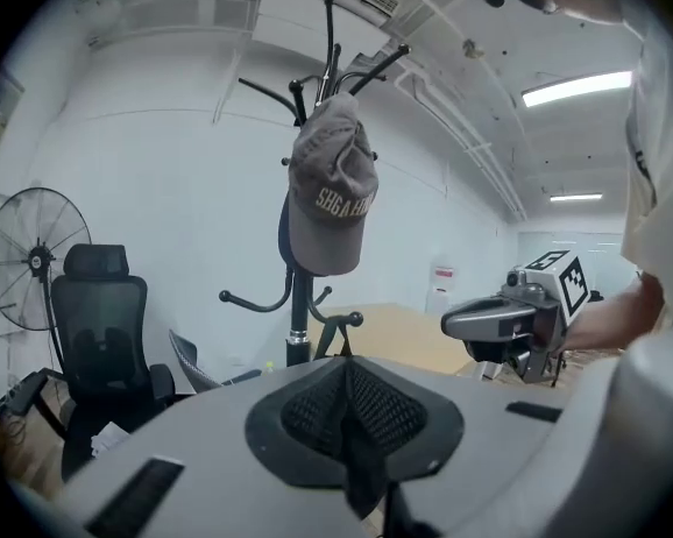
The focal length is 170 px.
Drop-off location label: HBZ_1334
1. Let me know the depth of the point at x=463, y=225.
2.31 meters.
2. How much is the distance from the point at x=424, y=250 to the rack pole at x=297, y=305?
1.96 meters.
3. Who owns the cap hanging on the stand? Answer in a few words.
Can't tell from the photo
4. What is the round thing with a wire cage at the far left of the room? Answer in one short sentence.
It is a large black fan.
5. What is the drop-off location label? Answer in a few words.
HBZ_1334
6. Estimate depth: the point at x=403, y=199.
1.71 meters.
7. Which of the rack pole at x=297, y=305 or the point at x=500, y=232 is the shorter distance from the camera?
The rack pole at x=297, y=305.
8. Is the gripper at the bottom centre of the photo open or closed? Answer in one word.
Closed
